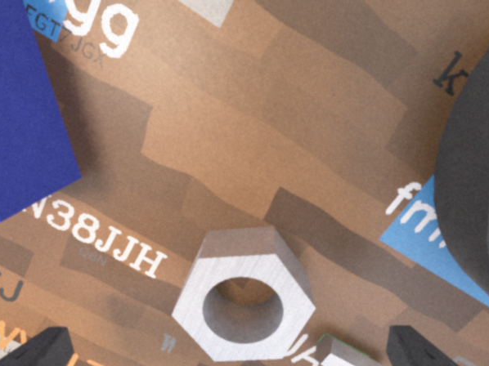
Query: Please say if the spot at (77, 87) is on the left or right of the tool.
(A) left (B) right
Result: (A) left
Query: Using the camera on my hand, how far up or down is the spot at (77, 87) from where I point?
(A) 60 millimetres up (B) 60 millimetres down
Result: (A) 60 millimetres up
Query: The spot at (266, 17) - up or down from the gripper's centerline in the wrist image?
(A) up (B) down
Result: (A) up
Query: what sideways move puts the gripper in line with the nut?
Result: 3 millimetres right.
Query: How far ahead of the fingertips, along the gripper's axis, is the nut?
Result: 11 millimetres.
